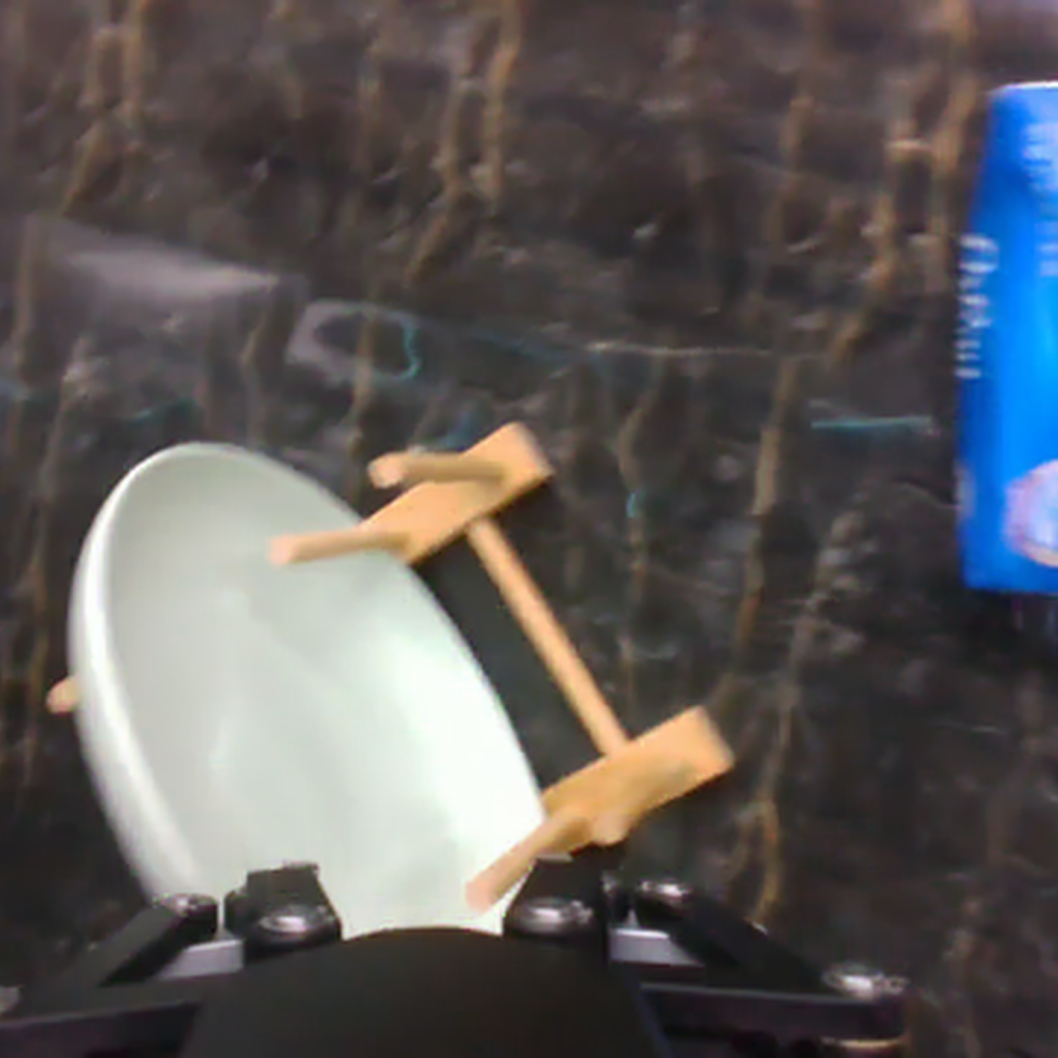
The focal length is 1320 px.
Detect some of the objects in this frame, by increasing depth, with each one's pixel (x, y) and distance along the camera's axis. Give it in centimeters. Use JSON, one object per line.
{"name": "white plate", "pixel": [239, 712], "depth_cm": 38.7}
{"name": "wooden plate stand", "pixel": [445, 498], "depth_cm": 45.9}

